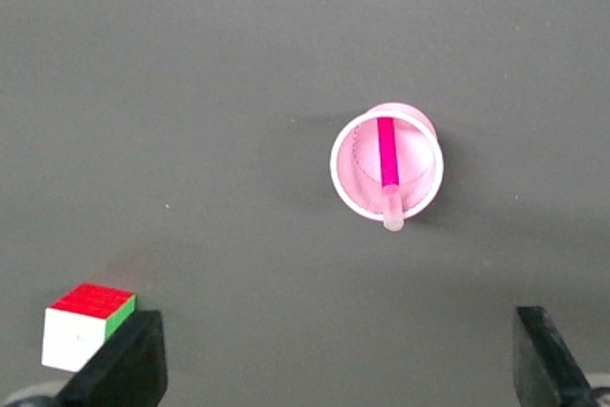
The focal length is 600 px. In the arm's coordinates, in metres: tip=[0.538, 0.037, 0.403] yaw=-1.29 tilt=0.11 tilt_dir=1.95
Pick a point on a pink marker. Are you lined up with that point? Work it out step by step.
Pink marker: pixel (382, 142)
Spot straight below the gripper: (413, 146)
Error right in the picture ≈ -0.024 m
Error up in the picture ≈ 0.010 m
Picture right, in the arm's axes = (cos(yaw), sin(yaw)) = (cos(-1.29), sin(-1.29)) = (0.277, -0.961)
Picture up, in the arm's axes = (-sin(yaw), cos(yaw)) = (0.961, 0.277)
Move = error right × picture right + error up × picture up = -0.024 × (0.277, -0.961) + 0.010 × (0.961, 0.277) = (0.003, 0.026) m
Target = tip + move = (0.538, 0.037) + (0.003, 0.026) = (0.541, 0.063) m
Distance to move = √(0.003² + 0.026²) = 0.026 m
Lined up (within 0.02 m)? 0.026 ≥ 0.02, so no
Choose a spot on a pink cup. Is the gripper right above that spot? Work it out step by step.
Pink cup: pixel (355, 161)
Spot straight below the gripper: (413, 146)
Error right in the picture ≈ -0.053 m
Error up in the picture ≈ -0.012 m
Picture right, in the arm's axes = (cos(yaw), sin(yaw)) = (cos(-1.29), sin(-1.29)) = (0.277, -0.961)
Picture up, in the arm's axes = (-sin(yaw), cos(yaw)) = (0.961, 0.277)
Move = error right × picture right + error up × picture up = -0.053 × (0.277, -0.961) + (-0.012) × (0.961, 0.277) = (-0.026, 0.048) m
Target = tip + move = (0.538, 0.037) + (-0.026, 0.048) = (0.512, 0.085) m
Distance to move = √((-0.026)² + 0.048²) = 0.055 m
Lined up (within 0.02 m)? 0.055 ≥ 0.02, so no
